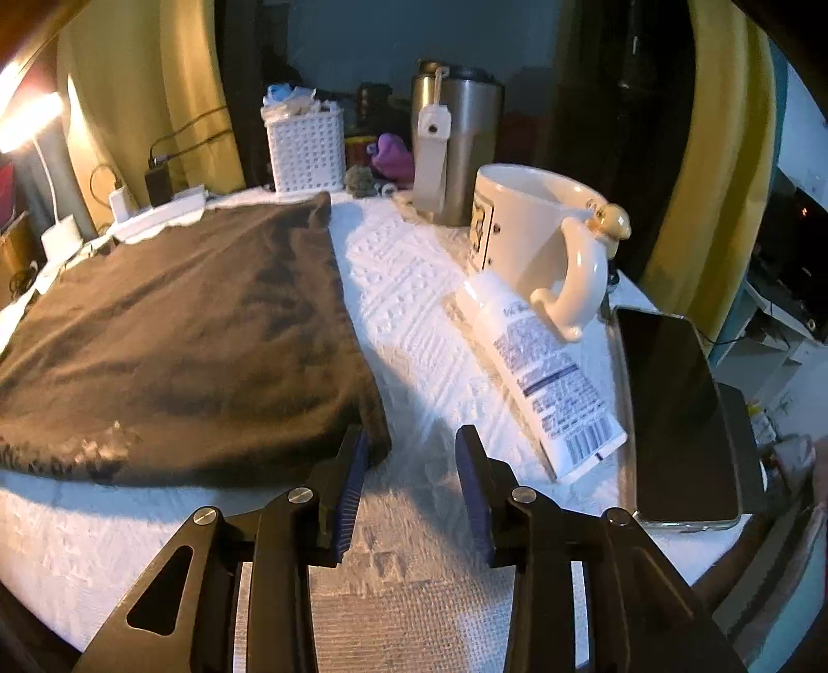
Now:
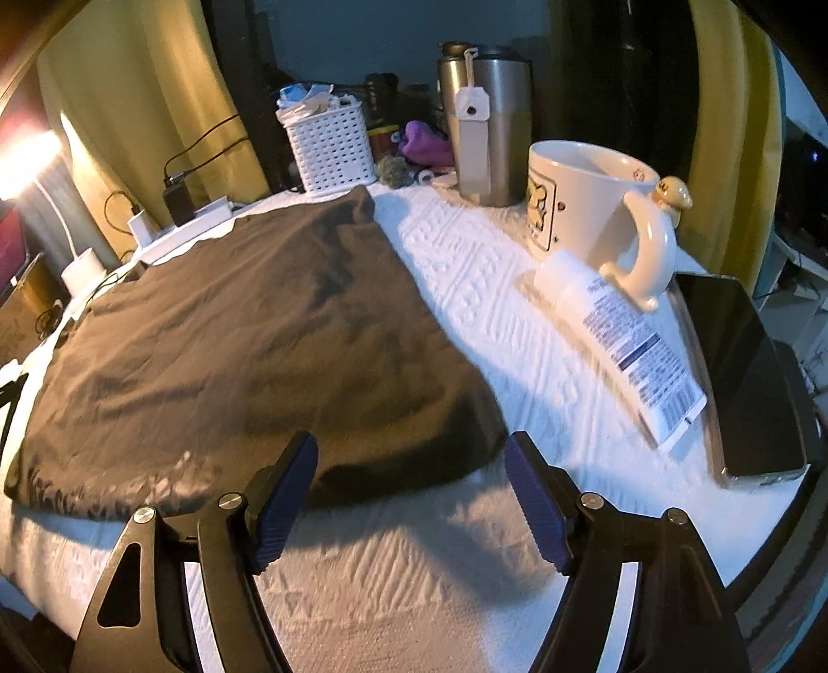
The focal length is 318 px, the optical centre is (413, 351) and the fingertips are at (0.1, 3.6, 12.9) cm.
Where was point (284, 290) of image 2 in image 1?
[225, 282]
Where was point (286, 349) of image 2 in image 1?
[213, 338]
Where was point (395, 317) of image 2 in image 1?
[316, 319]
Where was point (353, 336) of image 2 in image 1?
[272, 333]
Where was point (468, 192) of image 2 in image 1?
[422, 209]
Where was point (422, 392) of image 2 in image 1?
[317, 392]
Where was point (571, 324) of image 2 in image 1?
[484, 345]
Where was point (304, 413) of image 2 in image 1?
[214, 398]
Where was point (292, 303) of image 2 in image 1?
[228, 295]
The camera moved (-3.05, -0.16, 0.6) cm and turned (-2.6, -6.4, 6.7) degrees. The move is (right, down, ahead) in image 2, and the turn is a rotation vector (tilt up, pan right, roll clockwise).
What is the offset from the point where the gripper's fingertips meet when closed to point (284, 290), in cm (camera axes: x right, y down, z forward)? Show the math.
In image 1: (225, 282)
Lens distortion: too large to triangulate
Depth ≈ 21.3 cm
Right of the camera ≈ -9.3 cm
Down from the camera ≈ -4.4 cm
Offset = (right, down, depth) - fingertips = (-9.3, -4.4, 21.3) - (0.1, 3.6, 12.9) = (-9.4, -8.0, 8.4) cm
Would closing now pinch that exact spot? no
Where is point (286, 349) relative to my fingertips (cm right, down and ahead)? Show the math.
In image 1: (213, 338)
Lens distortion: too large to triangulate
Depth ≈ 17.1 cm
Right of the camera ≈ -7.2 cm
Down from the camera ≈ -0.1 cm
Offset = (right, down, depth) - fingertips = (-7.2, -0.1, 17.1) - (0.1, 3.6, 12.9) = (-7.3, -3.7, 4.2) cm
Would closing now pinch that exact spot? no
